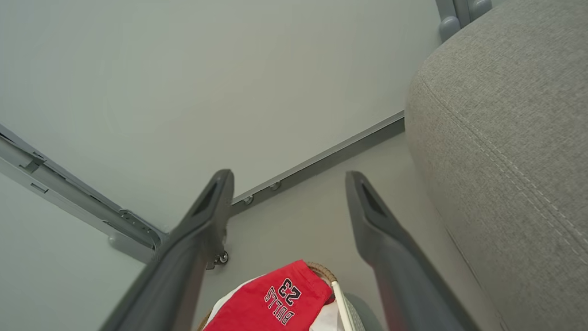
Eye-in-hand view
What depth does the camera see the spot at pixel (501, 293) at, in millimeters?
254 millimeters

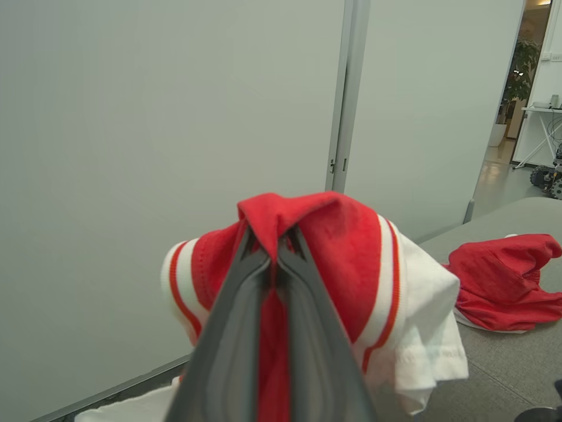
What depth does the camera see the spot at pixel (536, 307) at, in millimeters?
402 millimeters

